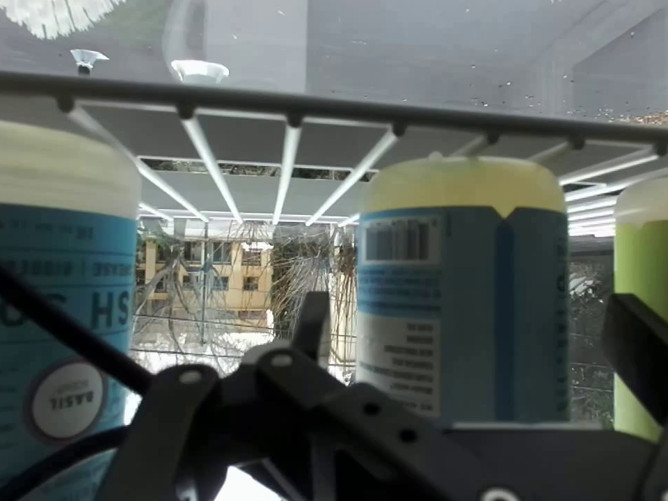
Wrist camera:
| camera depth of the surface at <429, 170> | 14.3 cm. |
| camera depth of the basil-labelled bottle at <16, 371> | 13.2 cm. |
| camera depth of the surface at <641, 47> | 56.0 cm. |
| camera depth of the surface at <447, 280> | 13.8 cm. |
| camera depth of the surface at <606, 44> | 58.8 cm. |
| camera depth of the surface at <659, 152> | 13.8 cm. |
